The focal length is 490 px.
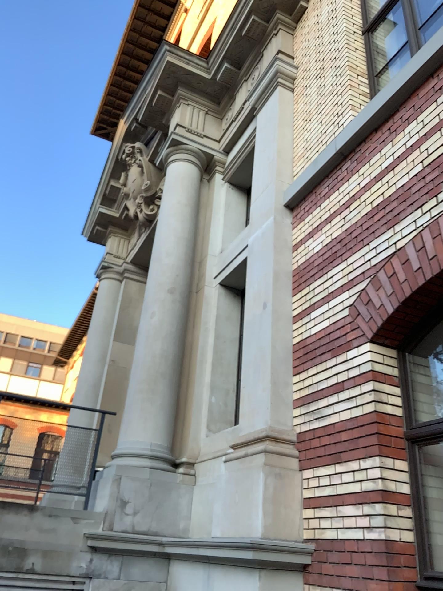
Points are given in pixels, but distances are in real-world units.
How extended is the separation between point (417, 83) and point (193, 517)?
160 inches

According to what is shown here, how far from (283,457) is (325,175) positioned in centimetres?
266

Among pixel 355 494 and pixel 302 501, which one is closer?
pixel 355 494

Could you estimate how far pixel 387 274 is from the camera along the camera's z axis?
3.55 metres

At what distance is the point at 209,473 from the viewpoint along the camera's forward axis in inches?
186

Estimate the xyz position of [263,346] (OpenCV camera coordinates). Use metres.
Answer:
(0.40, 0.53, 4.63)

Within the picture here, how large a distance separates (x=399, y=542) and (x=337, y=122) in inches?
146

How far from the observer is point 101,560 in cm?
455

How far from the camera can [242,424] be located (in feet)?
14.8

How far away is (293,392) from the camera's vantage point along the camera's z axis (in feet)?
14.0

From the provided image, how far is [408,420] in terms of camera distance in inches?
130

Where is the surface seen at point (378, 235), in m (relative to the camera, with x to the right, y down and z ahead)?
(1.21, -0.41, 3.76)

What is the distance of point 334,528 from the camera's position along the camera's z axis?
336 cm

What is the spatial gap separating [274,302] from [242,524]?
2.02 metres

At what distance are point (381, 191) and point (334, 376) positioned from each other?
1491 millimetres

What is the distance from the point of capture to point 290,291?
15.8 feet

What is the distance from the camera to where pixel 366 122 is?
13.8 ft

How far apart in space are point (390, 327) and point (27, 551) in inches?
143

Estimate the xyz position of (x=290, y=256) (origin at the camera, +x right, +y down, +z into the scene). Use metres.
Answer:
(0.71, -0.34, 5.00)
